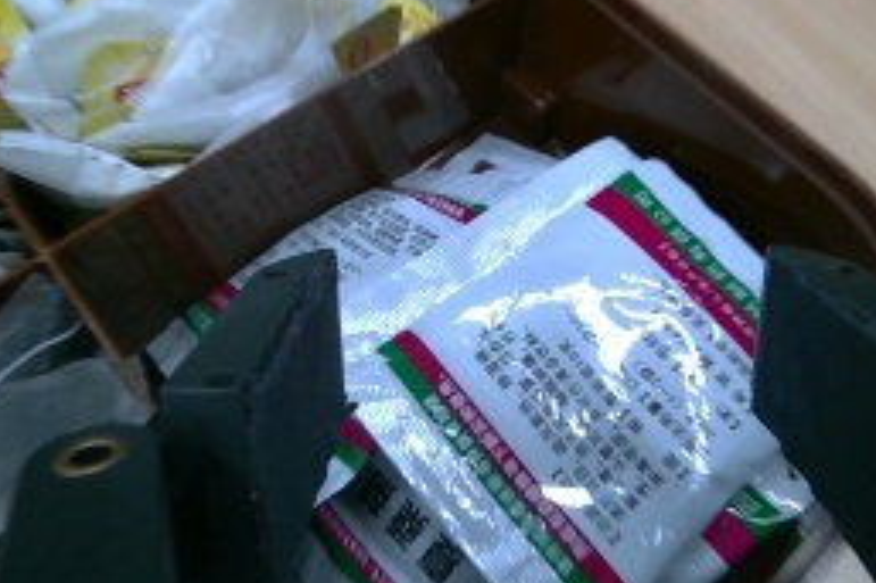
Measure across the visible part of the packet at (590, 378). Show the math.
Real span ≈ 6.7 cm
Edge pixels: (470, 226), (705, 523)
Apparent span = √((705 − 470)² + (523 − 226)²) = 379 px
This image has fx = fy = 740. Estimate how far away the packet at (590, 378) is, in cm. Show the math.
Depth = focal length × real span ÷ apparent span = 740 × 6.7 ÷ 379 = 13.1 cm
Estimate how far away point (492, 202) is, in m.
0.163
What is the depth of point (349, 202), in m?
0.186
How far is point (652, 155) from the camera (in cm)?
18.3
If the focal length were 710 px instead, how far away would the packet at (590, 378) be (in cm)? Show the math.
Depth = focal length × real span ÷ apparent span = 710 × 6.7 ÷ 379 = 12.6 cm
